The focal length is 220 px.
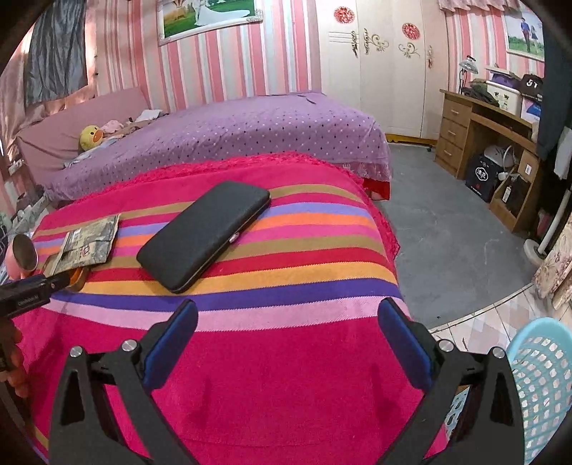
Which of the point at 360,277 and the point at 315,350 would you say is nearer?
the point at 315,350

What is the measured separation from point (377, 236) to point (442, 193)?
4.740ft

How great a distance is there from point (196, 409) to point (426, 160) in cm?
226.8

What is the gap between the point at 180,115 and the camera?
1578 millimetres

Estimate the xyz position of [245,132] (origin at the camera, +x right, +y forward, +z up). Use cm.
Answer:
(-16.2, 78.3, 39.9)

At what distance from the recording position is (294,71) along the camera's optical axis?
211.2 centimetres

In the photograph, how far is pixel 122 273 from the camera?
0.185m

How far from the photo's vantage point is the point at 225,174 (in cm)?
29.8

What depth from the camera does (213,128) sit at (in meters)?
0.822

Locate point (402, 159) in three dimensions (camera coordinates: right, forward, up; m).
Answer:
(1.032, 1.705, 0.675)

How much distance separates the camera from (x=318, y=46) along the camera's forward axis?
153.4 cm

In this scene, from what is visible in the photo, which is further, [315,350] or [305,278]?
[305,278]

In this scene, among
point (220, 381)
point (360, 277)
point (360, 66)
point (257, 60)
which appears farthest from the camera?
point (257, 60)

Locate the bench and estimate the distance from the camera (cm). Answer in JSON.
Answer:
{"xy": [272, 376], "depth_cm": 11.6}

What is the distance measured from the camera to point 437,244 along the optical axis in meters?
0.880

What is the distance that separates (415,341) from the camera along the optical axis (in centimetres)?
7.0

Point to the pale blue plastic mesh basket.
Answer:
(543, 379)

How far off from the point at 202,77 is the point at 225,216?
2.829 m

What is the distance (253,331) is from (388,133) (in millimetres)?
2514
